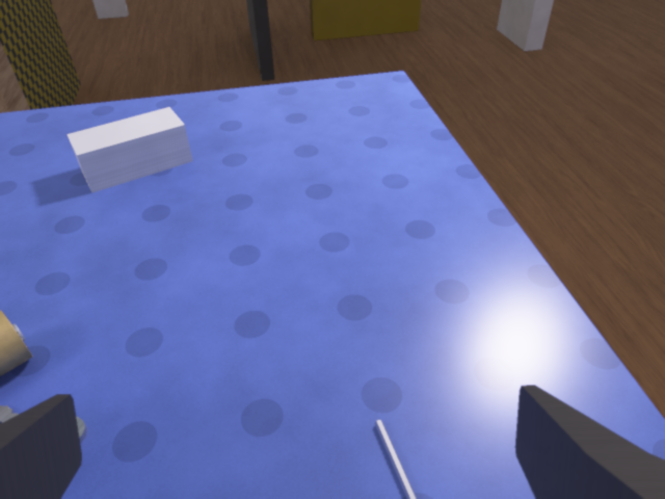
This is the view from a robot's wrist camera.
The distance between the camera and the driver bit comes out to 20.1 cm.
In the photo, the block is found to the left of the gripper.
The distance between the camera and the block comes out to 34.4 cm.
Before approaching the driver bit, the arm must first move 3.2 cm right and 6.8 cm down.
The planar move that aligns the end effector with the spot at pixel (x=336, y=466) is 0.9 cm right and 7.1 cm down.
Relative to where the jaws point in the wrist view, the block is 4.1 cm up.
